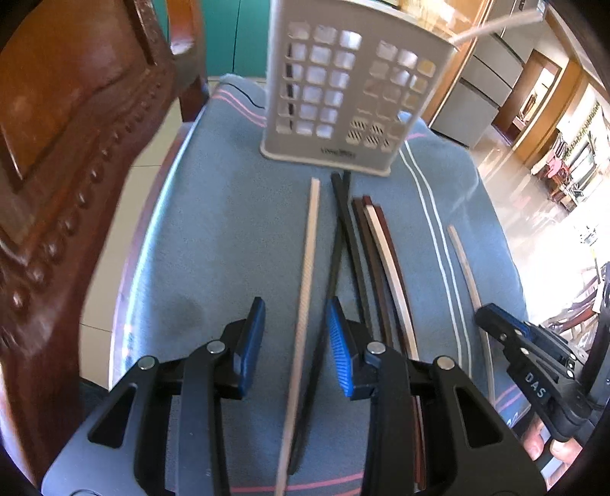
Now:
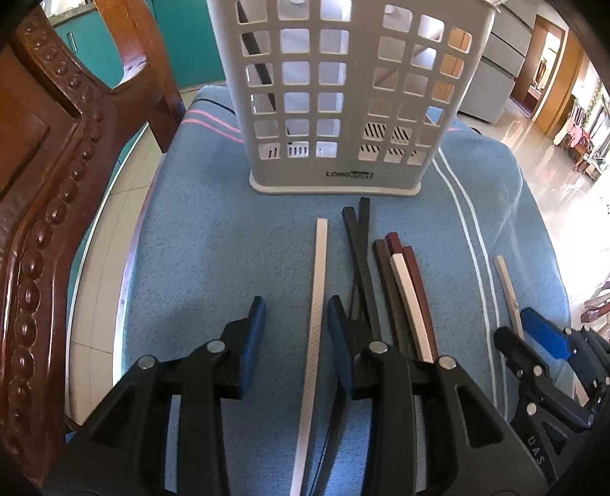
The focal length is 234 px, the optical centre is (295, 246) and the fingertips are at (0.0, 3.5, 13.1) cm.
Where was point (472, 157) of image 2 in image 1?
[435, 156]
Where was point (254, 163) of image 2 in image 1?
[269, 134]
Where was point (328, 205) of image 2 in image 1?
[320, 172]
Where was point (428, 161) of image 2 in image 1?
[396, 150]
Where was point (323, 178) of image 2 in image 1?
[318, 153]
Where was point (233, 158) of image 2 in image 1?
[247, 131]
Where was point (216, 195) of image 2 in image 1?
[232, 157]
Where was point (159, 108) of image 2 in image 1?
[193, 85]
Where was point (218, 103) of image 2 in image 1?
[239, 88]
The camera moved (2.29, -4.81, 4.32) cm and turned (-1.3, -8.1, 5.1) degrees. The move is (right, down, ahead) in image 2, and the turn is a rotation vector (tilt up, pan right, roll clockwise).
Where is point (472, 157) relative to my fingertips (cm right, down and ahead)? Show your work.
Same point in image 1: (435, 156)
Lens distortion: too large to triangulate
Depth by eye ≈ 17.0 cm
Right of the camera ≈ 17.6 cm
Down from the camera ≈ -8.8 cm
From the fingertips = (right, down, depth) - fingertips = (17.6, -8.8, 17.0) - (0.0, 3.5, 13.1) = (17.6, -12.3, 3.9) cm
Between the fingers? no
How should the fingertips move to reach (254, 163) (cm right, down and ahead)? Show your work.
Same point in image 1: (269, 134)
Lens distortion: small
Without the rotation = (269, 134) rotated by (1.3, 8.1, -5.1) degrees = (292, 130)
Disparity in x = 292 - 254 = 38 px
Pixels from centre = 292 - 295 = -3 px
Depth = (focal length × move right - pixels from centre × move ahead) / disparity = (234 × 2.29 - (-3) × 4.32) / 38 = (535.86 - (-12.96)) / 38 = 548.82 / 38 = 14.4 cm
Right of the camera ≈ -2.6 cm
Down from the camera ≈ -5.4 cm
From the fingertips = (right, down, depth) - fingertips = (-2.6, -5.4, 14.4) - (0.0, 3.5, 13.1) = (-2.6, -8.9, 1.3) cm
Between the fingers? no
